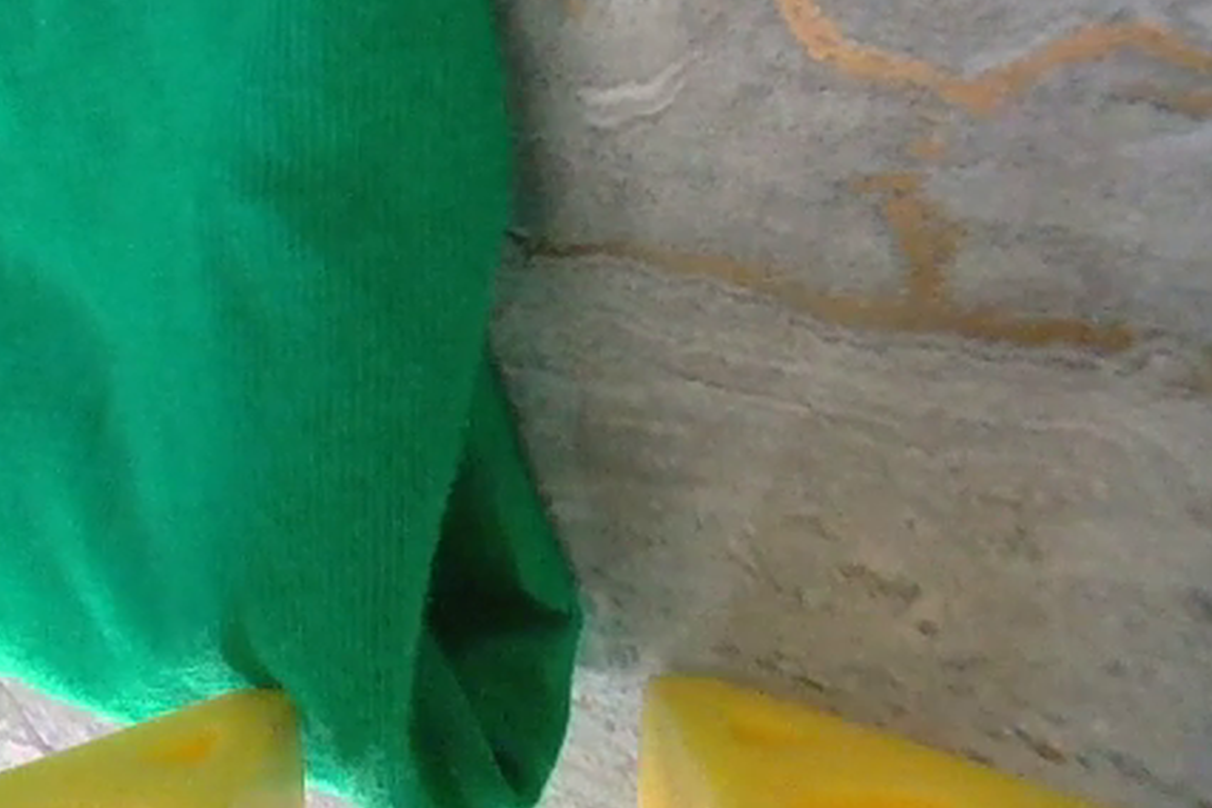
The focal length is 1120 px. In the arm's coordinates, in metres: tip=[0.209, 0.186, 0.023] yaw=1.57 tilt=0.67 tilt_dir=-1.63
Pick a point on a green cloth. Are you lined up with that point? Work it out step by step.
Green cloth: at (485, 726)
Spot straight below the gripper: (475, 730)
Offset right in the image ≈ -0.001 m
Offset up in the image ≈ -0.003 m
Image right, in the arm's axes = (cos(yaw), sin(yaw)) = (cos(1.57), sin(1.57)) = (0.001, 1.000)
Image up, in the arm's axes = (-sin(yaw), cos(yaw)) = (-1.000, 0.001)
Move = offset right × image right + offset up × image up = -0.001 × (0.001, 1.000) + (-0.003) × (-1.000, 0.001) = (0.003, -0.001) m
Target = tip + move = (0.209, 0.186) + (0.003, -0.001) = (0.212, 0.185) m
Distance to move = √(0.003² + (-0.001)²) = 0.003 m
Lined up (within 0.02 m)? 0.003 < 0.02, so yes
